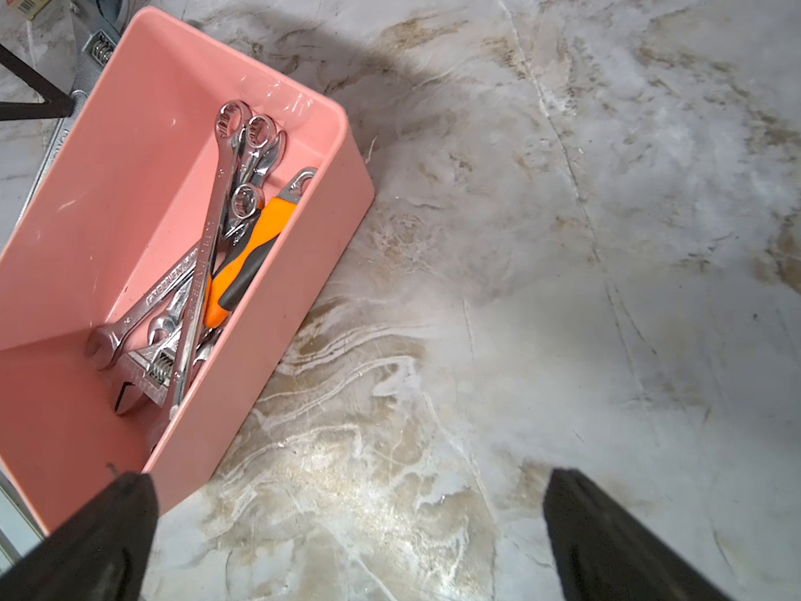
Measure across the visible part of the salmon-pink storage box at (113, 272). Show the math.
Real size ≈ 16.7 cm
Edges: (20, 221), (276, 364)
Size in pixels = sqrt((276 - 20)^2 + (364 - 221)^2) = 293 px
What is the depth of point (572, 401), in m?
0.208
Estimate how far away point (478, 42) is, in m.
0.254
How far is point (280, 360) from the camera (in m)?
0.264
